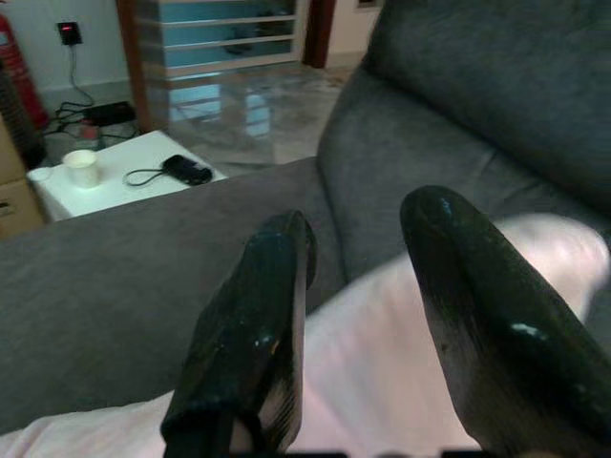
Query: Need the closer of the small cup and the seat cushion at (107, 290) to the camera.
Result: The seat cushion
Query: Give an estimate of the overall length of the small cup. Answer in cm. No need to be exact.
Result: About 9 cm
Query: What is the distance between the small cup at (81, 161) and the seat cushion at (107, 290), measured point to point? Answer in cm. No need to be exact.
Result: About 57 cm
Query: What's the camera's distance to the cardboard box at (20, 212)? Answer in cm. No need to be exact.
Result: About 108 cm
